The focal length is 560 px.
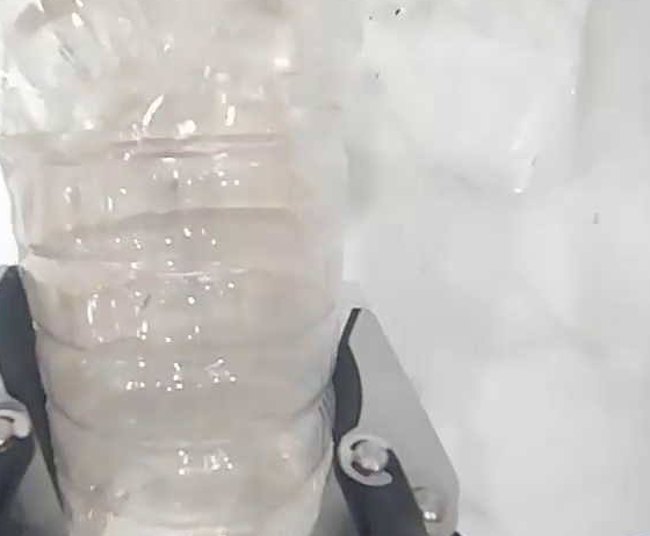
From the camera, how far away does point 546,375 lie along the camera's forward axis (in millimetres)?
180

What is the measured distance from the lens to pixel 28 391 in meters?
0.088

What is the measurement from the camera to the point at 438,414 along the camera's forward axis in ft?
0.573

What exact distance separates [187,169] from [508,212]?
10.4 cm

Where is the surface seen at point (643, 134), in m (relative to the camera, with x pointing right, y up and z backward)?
(0.081, 0.034, -0.166)

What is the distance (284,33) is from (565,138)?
99mm

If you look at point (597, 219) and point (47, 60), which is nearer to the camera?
point (47, 60)

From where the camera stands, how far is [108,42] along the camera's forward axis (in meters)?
0.078

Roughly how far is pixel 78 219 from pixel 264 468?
0.055 m

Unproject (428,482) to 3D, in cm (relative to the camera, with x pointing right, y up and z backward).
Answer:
(1.7, -3.5, -9.4)

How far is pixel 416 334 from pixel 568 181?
5.5 cm

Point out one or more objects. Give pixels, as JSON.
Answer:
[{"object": "clear plastic bottle", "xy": [177, 190]}]

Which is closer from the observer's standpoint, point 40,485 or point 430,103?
point 40,485

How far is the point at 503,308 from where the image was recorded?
6.68 inches

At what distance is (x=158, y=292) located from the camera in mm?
86

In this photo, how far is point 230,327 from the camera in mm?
91

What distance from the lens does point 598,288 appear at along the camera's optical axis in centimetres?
17.6

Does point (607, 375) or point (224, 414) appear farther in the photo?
point (607, 375)
